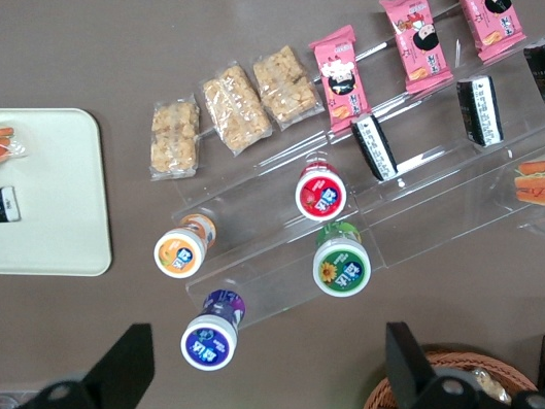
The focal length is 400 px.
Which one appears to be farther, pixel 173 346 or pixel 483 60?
pixel 173 346

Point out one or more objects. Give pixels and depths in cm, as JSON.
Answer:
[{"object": "tray", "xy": [46, 201], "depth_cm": 65.0}, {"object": "green gum", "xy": [342, 264], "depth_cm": 37.4}]

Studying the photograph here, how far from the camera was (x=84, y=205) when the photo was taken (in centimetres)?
64.3

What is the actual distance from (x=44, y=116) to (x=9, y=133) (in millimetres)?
61

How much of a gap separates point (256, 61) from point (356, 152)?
0.195 meters

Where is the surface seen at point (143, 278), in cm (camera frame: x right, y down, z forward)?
(-20.9, 12.0, 66.4)

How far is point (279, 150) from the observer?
0.586 metres

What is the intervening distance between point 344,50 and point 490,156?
0.259 m

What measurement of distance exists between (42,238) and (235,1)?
0.480m

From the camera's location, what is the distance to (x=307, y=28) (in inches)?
21.30

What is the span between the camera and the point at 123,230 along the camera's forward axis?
2.127ft

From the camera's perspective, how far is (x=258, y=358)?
675 millimetres

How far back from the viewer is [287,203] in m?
0.604

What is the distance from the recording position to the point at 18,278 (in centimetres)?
69.2

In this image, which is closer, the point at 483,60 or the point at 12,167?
the point at 483,60

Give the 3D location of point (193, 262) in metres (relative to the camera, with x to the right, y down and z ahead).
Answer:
(-0.089, 0.065, 0.460)

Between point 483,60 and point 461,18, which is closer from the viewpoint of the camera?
point 483,60

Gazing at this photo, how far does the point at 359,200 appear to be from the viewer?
0.586 meters
